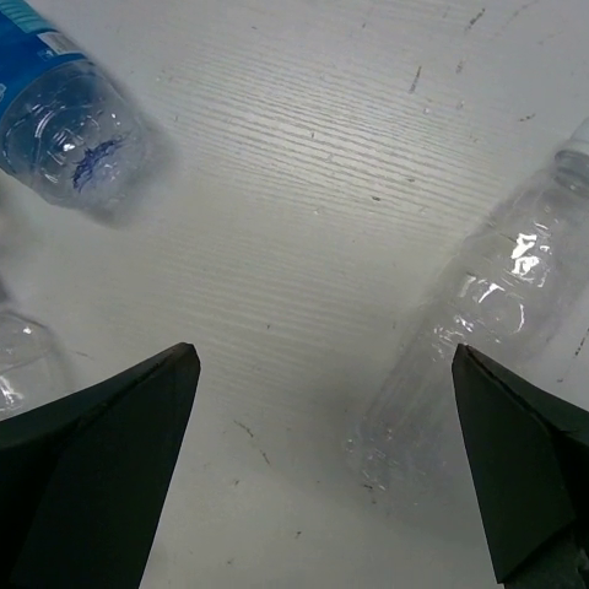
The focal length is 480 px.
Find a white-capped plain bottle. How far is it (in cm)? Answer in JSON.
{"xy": [518, 275], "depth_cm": 27.3}
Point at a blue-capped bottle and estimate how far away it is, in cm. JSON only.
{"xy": [34, 104], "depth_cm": 23.6}
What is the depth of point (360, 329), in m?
0.28
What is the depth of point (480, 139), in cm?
26.6
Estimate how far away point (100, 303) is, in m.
0.30
